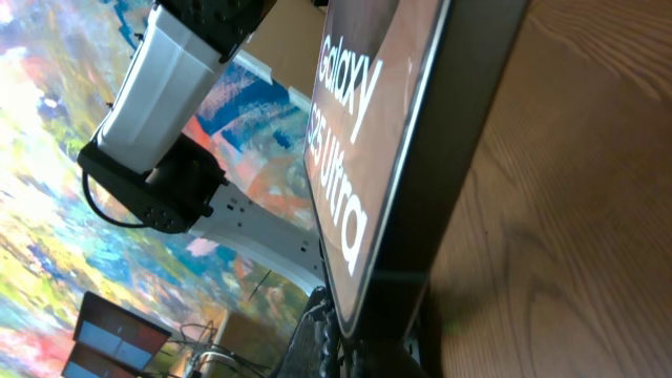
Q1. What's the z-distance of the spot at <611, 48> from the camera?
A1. 0.486 m

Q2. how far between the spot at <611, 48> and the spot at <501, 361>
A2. 0.462 m

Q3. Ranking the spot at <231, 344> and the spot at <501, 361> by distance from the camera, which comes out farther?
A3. The spot at <231, 344>

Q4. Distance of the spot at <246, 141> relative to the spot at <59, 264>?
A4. 1.217 m

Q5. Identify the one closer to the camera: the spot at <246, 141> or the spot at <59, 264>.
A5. The spot at <246, 141>

